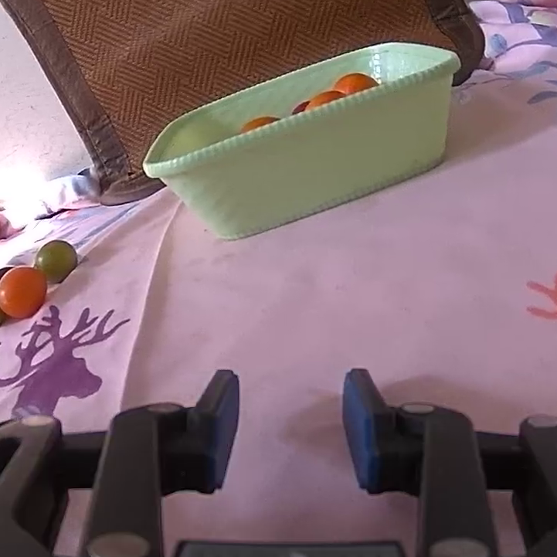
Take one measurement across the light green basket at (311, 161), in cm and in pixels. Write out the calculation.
Physical size ≈ 14.6 cm
Edge pixels: (172, 188), (449, 91)
Size in pixels = sqrt((449 - 172)^2 + (188 - 91)^2) = 293 px
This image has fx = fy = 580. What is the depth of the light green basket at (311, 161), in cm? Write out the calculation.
Distance = focal length * physical size / size in pixels = 580 * 14.6 / 293 = 28.9 cm
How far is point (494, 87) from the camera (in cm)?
38.4
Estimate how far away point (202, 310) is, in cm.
24.7
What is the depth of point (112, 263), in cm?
34.1
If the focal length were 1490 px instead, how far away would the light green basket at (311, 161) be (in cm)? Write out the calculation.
Distance = focal length * physical size / size in pixels = 1490 * 14.6 / 293 = 74.2 cm
